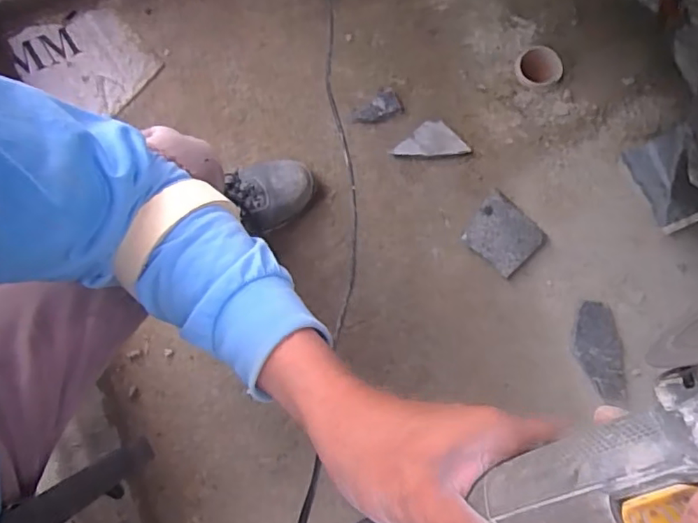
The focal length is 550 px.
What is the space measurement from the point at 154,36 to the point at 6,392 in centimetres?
81.8

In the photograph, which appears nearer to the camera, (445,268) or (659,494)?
(659,494)

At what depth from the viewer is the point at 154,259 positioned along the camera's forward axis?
1.111 feet

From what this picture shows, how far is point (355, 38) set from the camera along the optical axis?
104.2 cm

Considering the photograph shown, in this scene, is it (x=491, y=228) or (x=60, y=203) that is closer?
(x=60, y=203)

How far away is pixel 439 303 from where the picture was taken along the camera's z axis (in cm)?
94.1

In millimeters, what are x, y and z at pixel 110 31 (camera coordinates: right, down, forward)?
(-464, -448, 1062)

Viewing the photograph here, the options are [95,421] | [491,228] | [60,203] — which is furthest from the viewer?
[491,228]

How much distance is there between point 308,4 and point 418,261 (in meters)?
0.554

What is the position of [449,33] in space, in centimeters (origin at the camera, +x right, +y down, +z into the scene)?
(19.1, -43.3, 103.6)

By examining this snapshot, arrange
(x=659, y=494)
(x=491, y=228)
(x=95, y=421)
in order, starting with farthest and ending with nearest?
(x=491, y=228), (x=95, y=421), (x=659, y=494)

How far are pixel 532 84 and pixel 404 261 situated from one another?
0.404 m

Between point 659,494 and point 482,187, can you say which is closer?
point 659,494

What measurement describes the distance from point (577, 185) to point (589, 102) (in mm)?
160

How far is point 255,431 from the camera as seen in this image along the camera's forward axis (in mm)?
900

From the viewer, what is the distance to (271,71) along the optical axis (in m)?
1.044

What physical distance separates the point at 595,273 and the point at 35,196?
0.875 metres

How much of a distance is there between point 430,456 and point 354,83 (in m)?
0.886

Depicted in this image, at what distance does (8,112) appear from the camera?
0.286 meters

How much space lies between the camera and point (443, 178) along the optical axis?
0.969 meters

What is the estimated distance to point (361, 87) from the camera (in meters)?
1.020

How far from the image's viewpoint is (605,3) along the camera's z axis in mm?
1017

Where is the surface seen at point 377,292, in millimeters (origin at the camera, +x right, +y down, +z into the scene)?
(49, 53, 936)
